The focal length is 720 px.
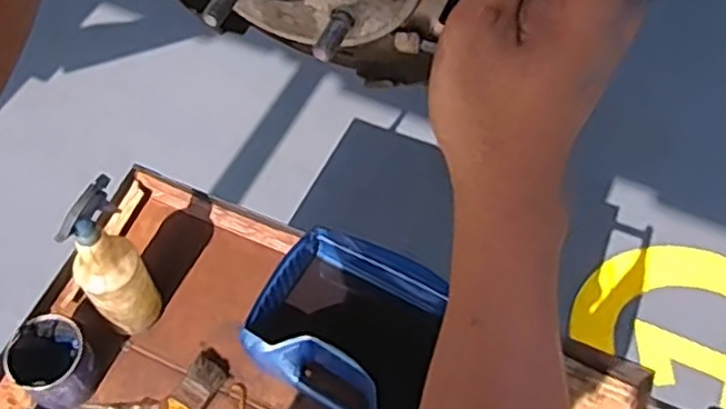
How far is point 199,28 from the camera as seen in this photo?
2275 millimetres

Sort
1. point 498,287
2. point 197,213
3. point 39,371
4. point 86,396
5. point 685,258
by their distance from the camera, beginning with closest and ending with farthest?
1. point 498,287
2. point 39,371
3. point 86,396
4. point 197,213
5. point 685,258

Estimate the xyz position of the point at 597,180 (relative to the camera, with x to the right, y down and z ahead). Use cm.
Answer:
(65.1, -7.3, 214.9)

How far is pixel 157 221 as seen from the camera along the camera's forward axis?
111.4 cm

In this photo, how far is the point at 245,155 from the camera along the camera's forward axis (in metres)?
2.115

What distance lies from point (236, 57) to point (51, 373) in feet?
5.023

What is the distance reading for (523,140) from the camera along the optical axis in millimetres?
300

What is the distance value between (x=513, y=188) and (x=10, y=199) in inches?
85.31

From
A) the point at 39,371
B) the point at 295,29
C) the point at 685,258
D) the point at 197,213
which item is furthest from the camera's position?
the point at 685,258

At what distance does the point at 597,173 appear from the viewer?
216.9cm

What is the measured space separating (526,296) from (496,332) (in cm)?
2.2

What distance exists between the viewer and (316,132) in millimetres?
2149

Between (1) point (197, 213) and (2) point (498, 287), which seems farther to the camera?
(1) point (197, 213)

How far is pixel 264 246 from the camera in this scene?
1.105 metres

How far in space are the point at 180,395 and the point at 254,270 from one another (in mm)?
215

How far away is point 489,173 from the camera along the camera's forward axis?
313 millimetres

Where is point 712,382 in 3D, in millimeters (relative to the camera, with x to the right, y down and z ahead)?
(821, 421, 1883)

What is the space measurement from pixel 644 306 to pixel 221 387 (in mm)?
1346

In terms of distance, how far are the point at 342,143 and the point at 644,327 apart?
93.2 cm

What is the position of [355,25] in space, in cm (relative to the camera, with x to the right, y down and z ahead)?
(-0.6, -9.8, 39.0)

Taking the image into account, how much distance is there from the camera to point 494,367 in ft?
1.101

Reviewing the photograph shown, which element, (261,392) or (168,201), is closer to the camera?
(261,392)

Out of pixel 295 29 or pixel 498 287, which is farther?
pixel 295 29
